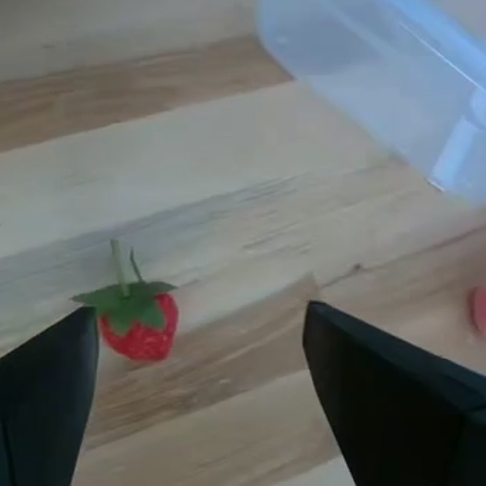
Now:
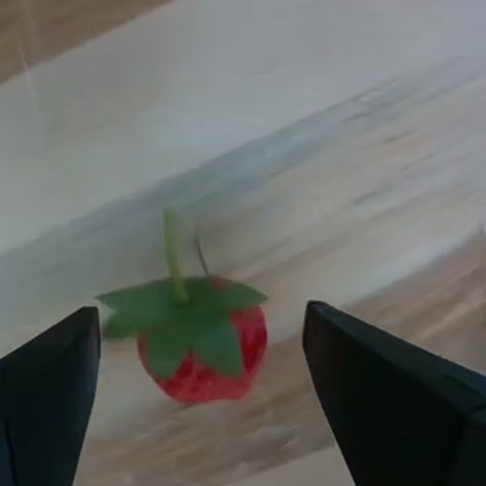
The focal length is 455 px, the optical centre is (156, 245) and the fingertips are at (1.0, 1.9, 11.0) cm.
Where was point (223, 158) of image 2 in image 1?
[164, 212]
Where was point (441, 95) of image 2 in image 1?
[297, 193]
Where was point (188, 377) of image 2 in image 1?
[134, 340]
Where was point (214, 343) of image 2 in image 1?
[150, 315]
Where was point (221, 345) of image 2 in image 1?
[156, 321]
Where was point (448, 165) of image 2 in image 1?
[296, 233]
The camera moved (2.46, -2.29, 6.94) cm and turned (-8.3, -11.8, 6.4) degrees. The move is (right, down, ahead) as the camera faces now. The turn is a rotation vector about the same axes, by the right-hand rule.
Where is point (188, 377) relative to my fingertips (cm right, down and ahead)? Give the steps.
In image 1: (134, 340)
Lens distortion: small
With the camera's turn undone = (134, 340) rotated by (8.3, 11.8, -6.4) degrees = (235, 270)
Parallax in y = 270 - 377 = -107 px
Pixels from centre = 270 - 245 = 25 px
Depth = (focal length * move down - pixels from centre * move ahead) / parallax = (455 * (-2.29) - 25 * 6.94) / (-107) = (-1041.95 - 173.5) / (-107) = -1215.45 / (-107) = 11.4 cm
Right of the camera = (x - centre x) * depth / focal length = (188 - 156) * 11.4 / 455 = 0.8 cm
Down from the camera = (y - centre y) * depth / focal length = (377 - 245) * 11.4 / 455 = 3.3 cm
Offset = (right, down, depth) - fingertips = (0.8, 3.3, 11.4) - (1.0, 1.9, 11.0) = (-0.2, 1.4, 0.4) cm
Between the fingers? maybe
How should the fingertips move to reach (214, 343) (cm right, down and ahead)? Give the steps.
In image 1: (150, 315)
Lens distortion: small
With the camera's turn undone = (150, 315) rotated by (8.3, 11.8, -6.4) degrees = (249, 244)
Parallax in y = 244 - 343 = -99 px
Pixels from centre = 244 - 245 = -1 px
Depth = (focal length * move down - pixels from centre * move ahead) / parallax = (455 * (-2.29) - (-1) * 6.94) / (-99) = (-1041.95 - (-6.94)) / (-99) = -1035.01 / (-99) = 10.5 cm
Right of the camera = (x - centre x) * depth / focal length = (214 - 156) * 10.5 / 455 = 1.3 cm
Down from the camera = (y - centre y) * depth / focal length = (343 - 245) * 10.5 / 455 = 2.3 cm
Offset = (right, down, depth) - fingertips = (1.3, 2.3, 10.5) - (1.0, 1.9, 11.0) = (0.3, 0.4, -0.5) cm
Between the fingers? yes
